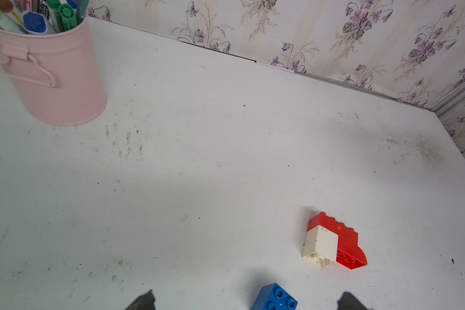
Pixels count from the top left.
Which of the blue brick seen at <274, 307> or the pink cup does not have the other one to its left, from the camera's view?
the pink cup

Sweeping your eyes left to right across the picture, which one do you see second, the pink cup or the blue brick seen at <274, 307>?
the blue brick

